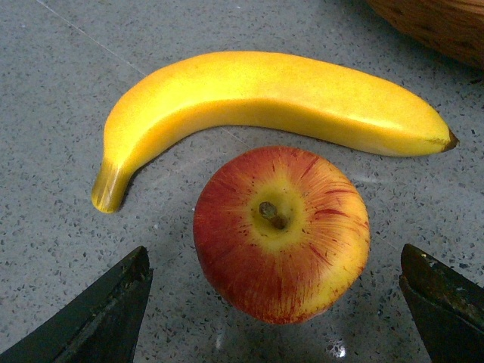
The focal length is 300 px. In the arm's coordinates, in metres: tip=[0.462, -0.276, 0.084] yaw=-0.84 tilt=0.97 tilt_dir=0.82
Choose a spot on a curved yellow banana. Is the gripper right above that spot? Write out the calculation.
Curved yellow banana: pixel (272, 94)
Where the gripper would land: (268, 249)
Gap right in the picture ≈ 0.004 m
Gap up in the picture ≈ 0.082 m
Picture right, in the arm's axes = (cos(yaw), sin(yaw)) = (cos(-0.84), sin(-0.84)) = (0.667, -0.745)
Picture up, in the arm's axes = (-sin(yaw), cos(yaw)) = (0.745, 0.667)
Move = gap right × picture right + gap up × picture up = 0.004 × (0.667, -0.745) + 0.082 × (0.745, 0.667) = (0.064, 0.052) m
New position = tip + move = (0.462, -0.276) + (0.064, 0.052) = (0.526, -0.224) m
Distance to move = √(0.064² + 0.052²) = 0.082 m
Lined up (within 0.02 m)? 0.082 ≥ 0.02, so no
